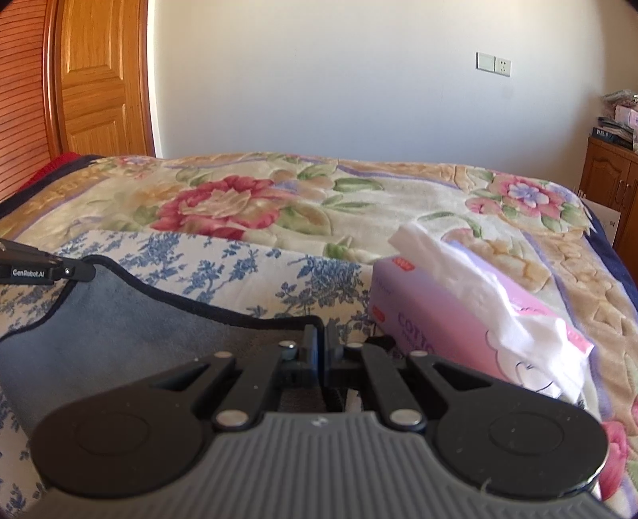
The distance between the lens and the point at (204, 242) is 13.4in.
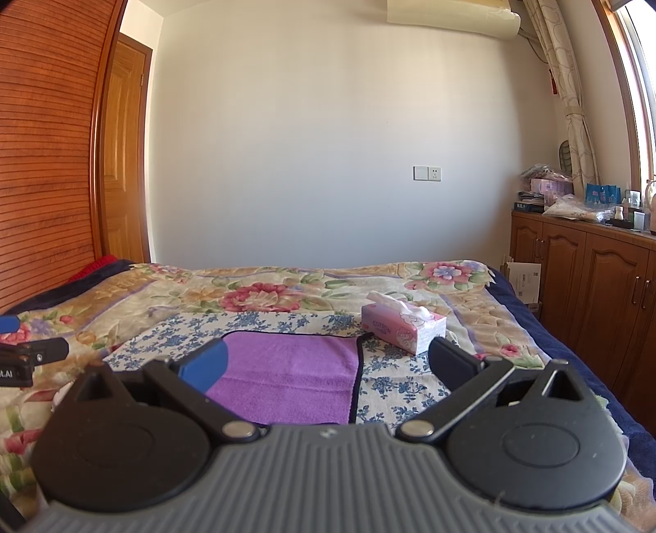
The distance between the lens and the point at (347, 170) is 69.7in.
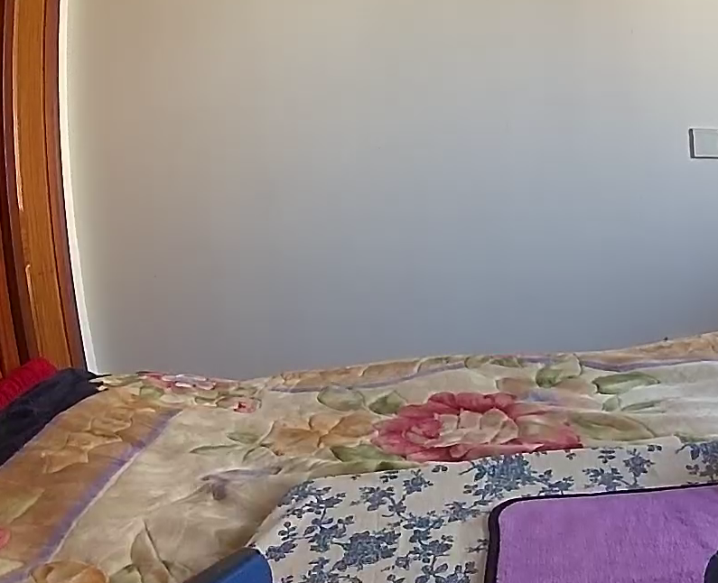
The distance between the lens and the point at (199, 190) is 76.9in.
